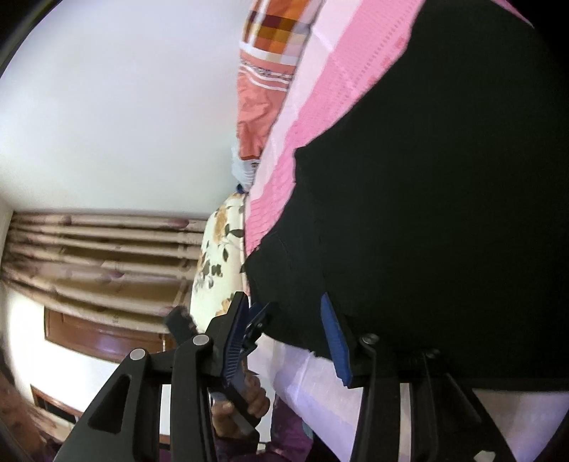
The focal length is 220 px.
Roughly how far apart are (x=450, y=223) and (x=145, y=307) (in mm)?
1347

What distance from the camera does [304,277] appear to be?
251mm

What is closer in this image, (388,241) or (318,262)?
(388,241)

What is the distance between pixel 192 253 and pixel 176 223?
0.226 m

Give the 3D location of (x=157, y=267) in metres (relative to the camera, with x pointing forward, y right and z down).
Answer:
(1.124, -0.737, 0.145)

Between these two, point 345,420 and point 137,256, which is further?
point 137,256

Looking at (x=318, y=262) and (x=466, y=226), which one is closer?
(x=466, y=226)

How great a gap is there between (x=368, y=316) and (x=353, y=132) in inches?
5.74

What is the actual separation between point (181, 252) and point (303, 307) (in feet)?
3.696

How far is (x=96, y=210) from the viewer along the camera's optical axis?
1091mm

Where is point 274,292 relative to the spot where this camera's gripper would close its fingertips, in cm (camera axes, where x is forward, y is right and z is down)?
(20.9, -1.5, 4.2)

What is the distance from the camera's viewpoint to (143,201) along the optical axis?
110.1cm

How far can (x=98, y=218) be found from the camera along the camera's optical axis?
41.99 inches

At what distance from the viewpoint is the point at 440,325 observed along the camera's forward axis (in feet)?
0.285

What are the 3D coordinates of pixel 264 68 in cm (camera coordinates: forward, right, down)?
(37.0, -4.3, -38.2)

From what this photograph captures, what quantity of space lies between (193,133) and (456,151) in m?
0.858

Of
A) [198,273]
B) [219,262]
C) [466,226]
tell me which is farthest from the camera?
[198,273]

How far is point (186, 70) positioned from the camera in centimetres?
46.2

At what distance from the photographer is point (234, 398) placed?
9.73 inches

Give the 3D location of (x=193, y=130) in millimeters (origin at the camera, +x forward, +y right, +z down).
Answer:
(704, -343, -423)

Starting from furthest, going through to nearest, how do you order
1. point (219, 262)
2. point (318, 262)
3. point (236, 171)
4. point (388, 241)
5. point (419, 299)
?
1. point (219, 262)
2. point (236, 171)
3. point (318, 262)
4. point (388, 241)
5. point (419, 299)

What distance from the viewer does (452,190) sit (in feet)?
0.273

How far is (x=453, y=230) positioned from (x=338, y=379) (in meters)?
0.168

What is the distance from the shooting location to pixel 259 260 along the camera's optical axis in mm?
387

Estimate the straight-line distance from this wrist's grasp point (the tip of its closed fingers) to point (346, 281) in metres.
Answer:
0.068

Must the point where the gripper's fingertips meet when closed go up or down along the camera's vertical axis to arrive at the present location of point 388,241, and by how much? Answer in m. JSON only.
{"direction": "up", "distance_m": 0.037}

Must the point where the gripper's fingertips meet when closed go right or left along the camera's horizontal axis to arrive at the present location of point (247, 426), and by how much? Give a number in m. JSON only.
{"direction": "left", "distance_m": 0.055}
